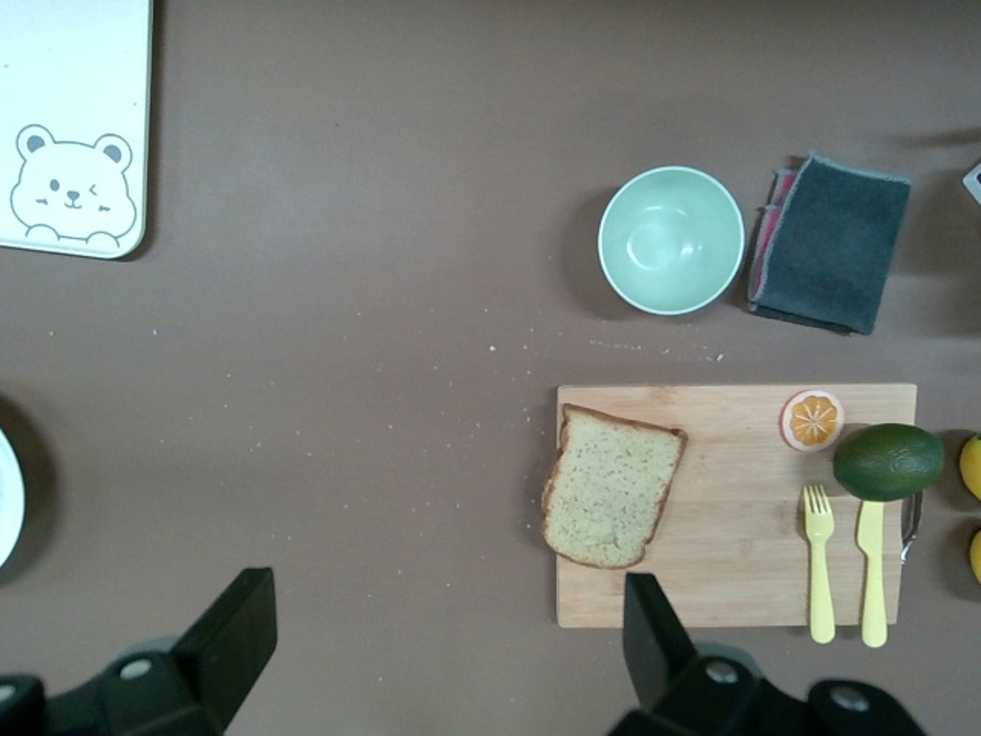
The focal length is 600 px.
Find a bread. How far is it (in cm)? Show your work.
Location: (610, 476)
Edge pixels: (592, 566), (626, 418)
Span in pixels = sqrt((626 - 592)^2 + (566 - 418)^2) = 152 px
Real span: about 14.2 cm
Depth = focal length * real span / span in pixels = 600 * 14.2 / 152 = 56.1 cm
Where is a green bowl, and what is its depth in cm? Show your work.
Location: (672, 233)
Edge pixels: (618, 293), (723, 188)
Span in pixels = sqrt((723 - 618)^2 + (293 - 188)^2) = 148 px
Real span: about 11.8 cm
Depth = focal length * real span / span in pixels = 600 * 11.8 / 148 = 47.8 cm
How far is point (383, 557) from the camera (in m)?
0.581
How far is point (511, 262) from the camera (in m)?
0.540
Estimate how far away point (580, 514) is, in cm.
53.9
